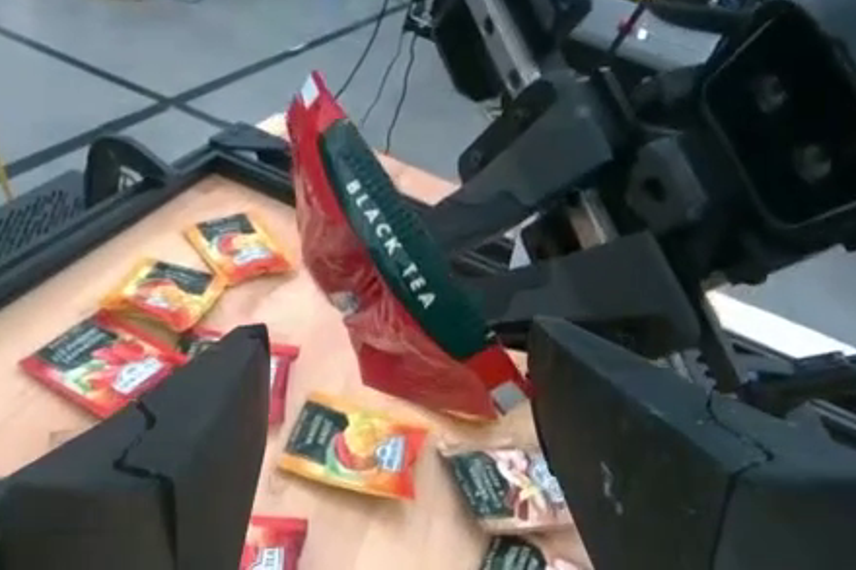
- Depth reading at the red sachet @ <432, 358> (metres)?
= 0.128
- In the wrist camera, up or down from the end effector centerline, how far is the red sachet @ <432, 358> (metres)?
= 0.014 down
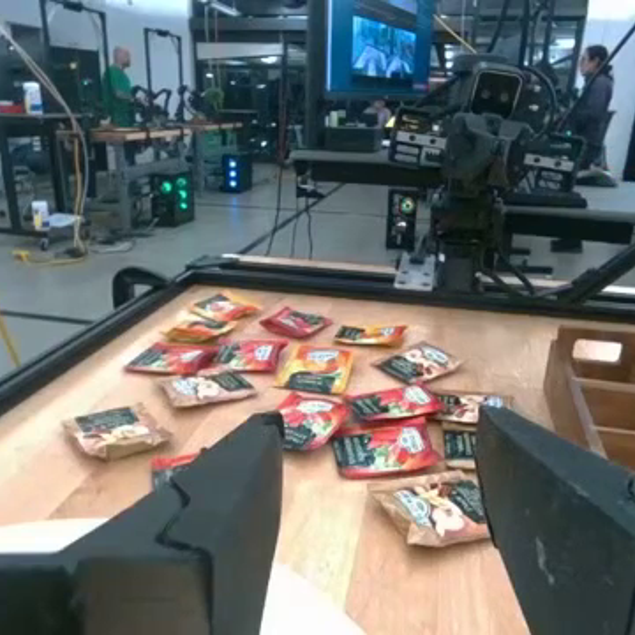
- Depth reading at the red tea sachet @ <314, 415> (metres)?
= 0.456
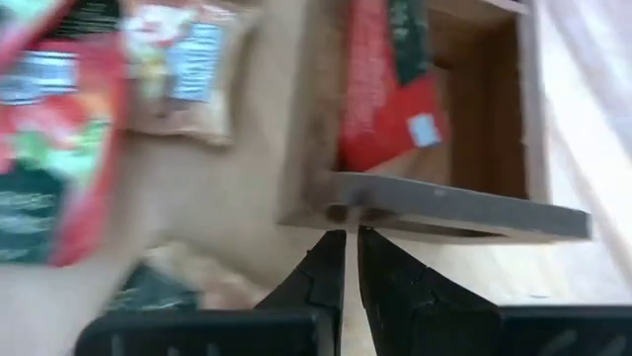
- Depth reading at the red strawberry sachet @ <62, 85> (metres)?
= 0.104
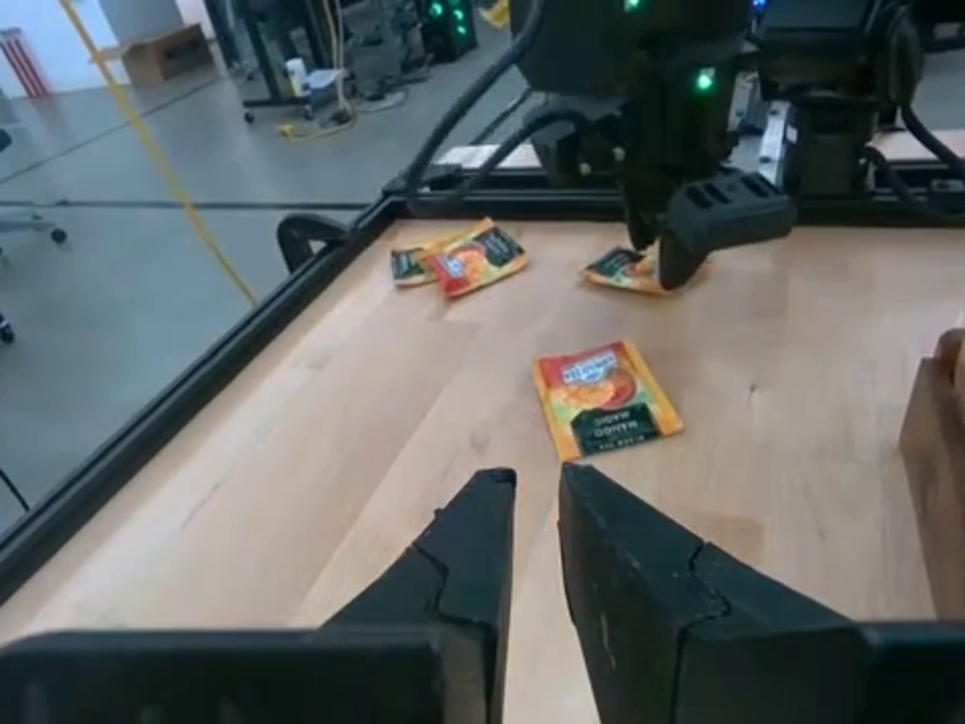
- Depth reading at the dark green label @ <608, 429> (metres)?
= 0.347
